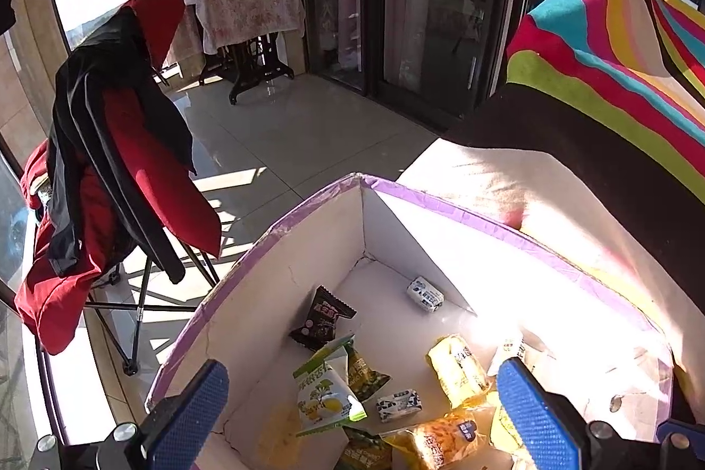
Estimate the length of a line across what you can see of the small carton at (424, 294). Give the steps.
True size ≈ 3.6 cm
Edge pixels: (411, 282), (438, 307)
Size in pixels = √((438 − 411)² + (307 − 282)²) = 37 px
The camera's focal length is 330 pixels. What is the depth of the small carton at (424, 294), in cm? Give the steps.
Distance from the camera = focal length × true size ÷ size in pixels = 330 × 3.6 ÷ 37 = 32.1 cm
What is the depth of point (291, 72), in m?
1.559
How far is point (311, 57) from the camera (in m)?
1.548
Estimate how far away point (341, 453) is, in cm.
24.0
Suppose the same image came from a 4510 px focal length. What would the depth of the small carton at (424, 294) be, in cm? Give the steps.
Distance from the camera = focal length × true size ÷ size in pixels = 4510 × 3.6 ÷ 37 = 438.8 cm
